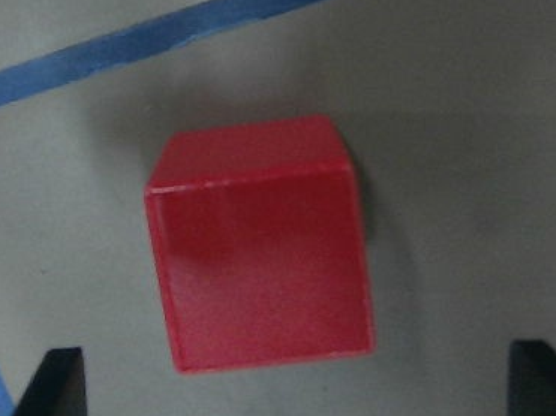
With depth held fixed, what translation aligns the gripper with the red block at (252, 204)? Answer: 0.9cm left, 3.6cm up
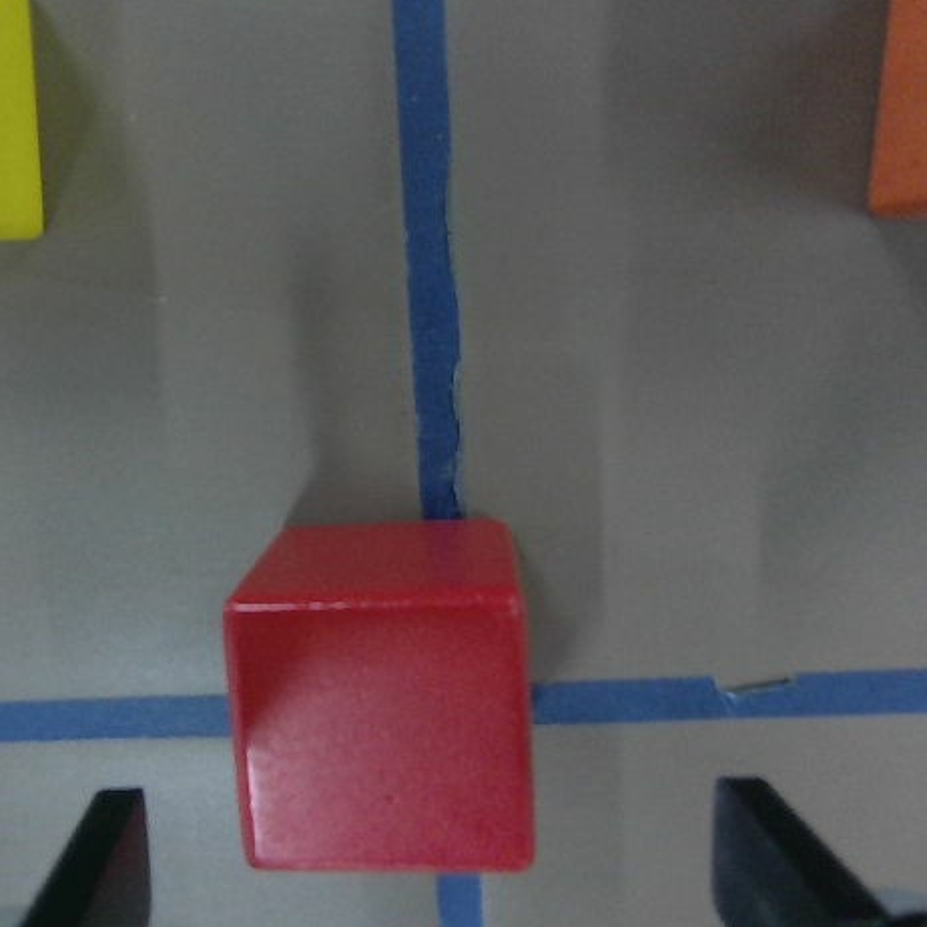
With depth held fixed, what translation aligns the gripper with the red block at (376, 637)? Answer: 0.8cm left, 3.1cm up
